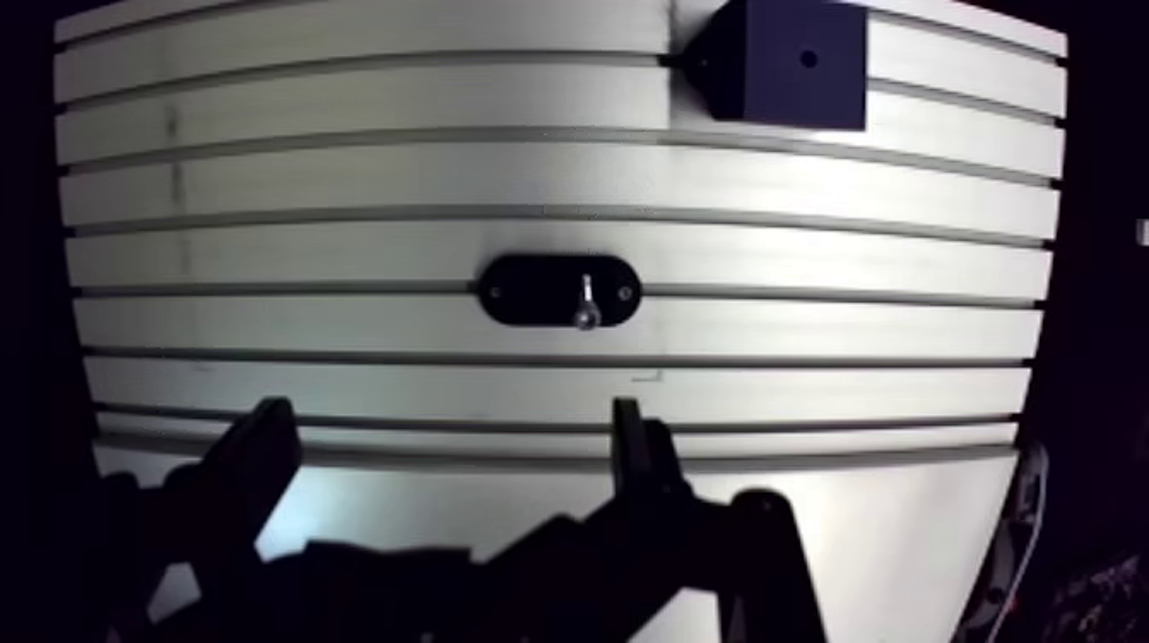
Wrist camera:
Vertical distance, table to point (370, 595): 34.2 centimeters
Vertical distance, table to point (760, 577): 33.7 centimeters
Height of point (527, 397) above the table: 0.0 centimeters
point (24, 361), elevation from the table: 4.4 centimeters
